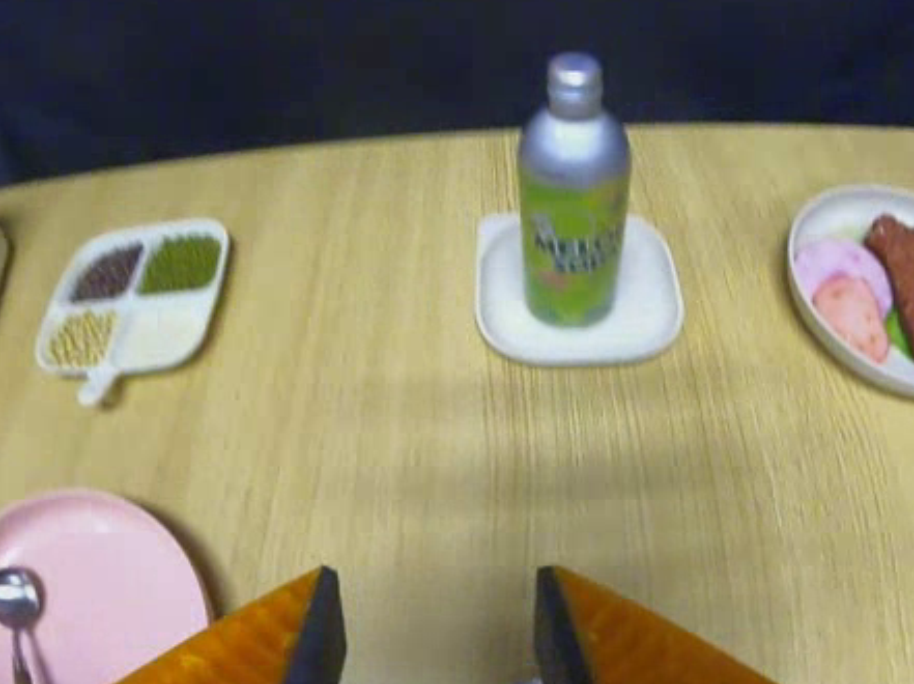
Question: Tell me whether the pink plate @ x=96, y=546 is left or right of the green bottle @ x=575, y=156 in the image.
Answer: left

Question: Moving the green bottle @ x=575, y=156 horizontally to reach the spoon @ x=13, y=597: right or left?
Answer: left

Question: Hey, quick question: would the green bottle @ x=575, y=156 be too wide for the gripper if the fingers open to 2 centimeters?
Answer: yep

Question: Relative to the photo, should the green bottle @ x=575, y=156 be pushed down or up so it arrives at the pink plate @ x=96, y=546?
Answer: down

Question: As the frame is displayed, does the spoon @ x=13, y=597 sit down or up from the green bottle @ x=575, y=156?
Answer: down

